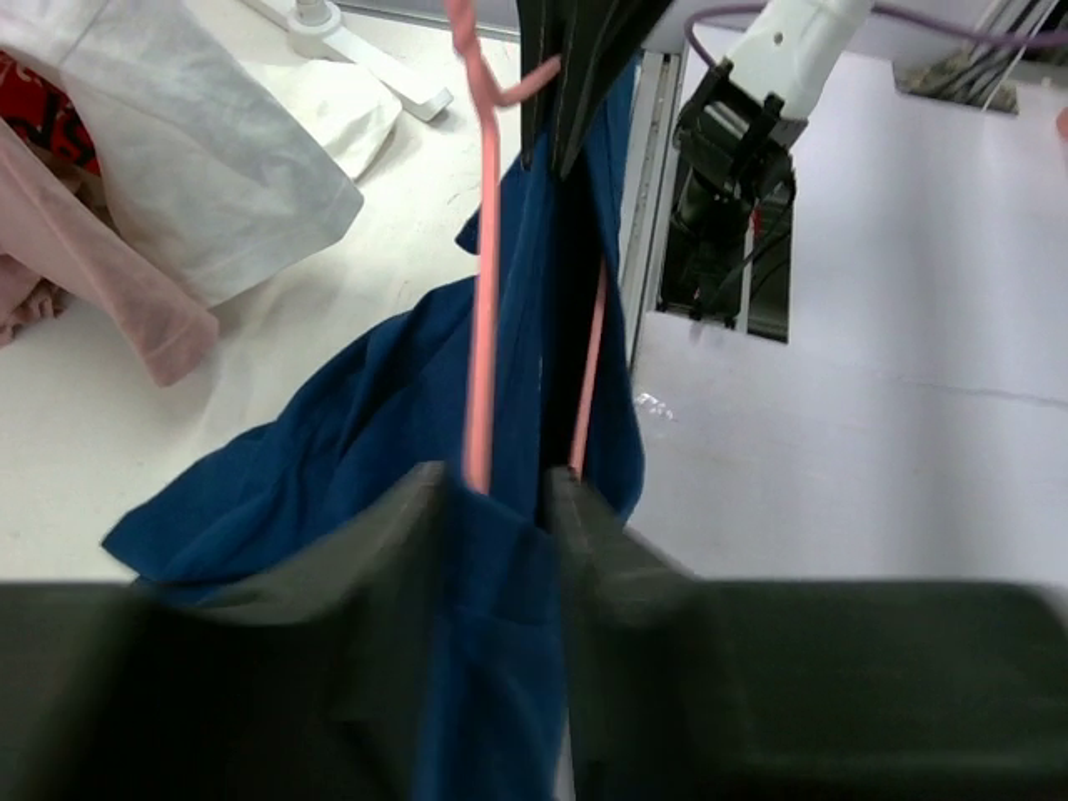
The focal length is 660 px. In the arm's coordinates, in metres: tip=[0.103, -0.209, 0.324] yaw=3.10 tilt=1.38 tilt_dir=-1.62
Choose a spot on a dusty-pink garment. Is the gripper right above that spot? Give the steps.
Dusty-pink garment: at (50, 232)
Where the gripper would land: (489, 662)
Gap right in the image ~ -0.247 m
Gap up in the image ~ 0.193 m
Image right, in the arm's axes = (cos(yaw), sin(yaw)) = (cos(3.10), sin(3.10)) = (-0.999, 0.042)
Image up, in the arm's axes = (-sin(yaw), cos(yaw)) = (-0.042, -0.999)
Move = gap right * image right + gap up * image up = -0.247 * (-0.999, 0.042) + 0.193 * (-0.042, -0.999) = (0.239, -0.203) m
Target = tip + move = (0.103, -0.209) + (0.239, -0.203) = (0.342, -0.412) m
Distance to move = sqrt(0.239**2 + (-0.203)**2) = 0.314 m
Lined up (within 0.02 m)? 0.314 >= 0.02, so no
